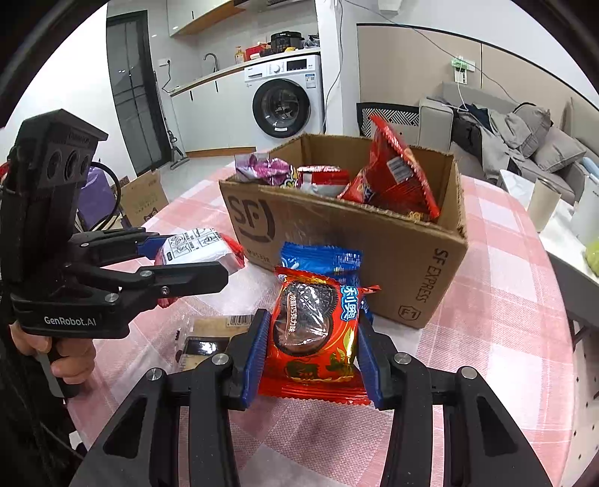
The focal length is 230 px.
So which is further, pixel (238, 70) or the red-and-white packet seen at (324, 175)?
pixel (238, 70)
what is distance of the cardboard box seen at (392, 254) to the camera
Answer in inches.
6 inches
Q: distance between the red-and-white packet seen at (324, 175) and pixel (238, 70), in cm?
210 centimeters
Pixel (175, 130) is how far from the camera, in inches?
85 inches
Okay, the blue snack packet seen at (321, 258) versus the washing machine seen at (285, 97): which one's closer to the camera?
the blue snack packet
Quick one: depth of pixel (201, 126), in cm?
206 centimeters
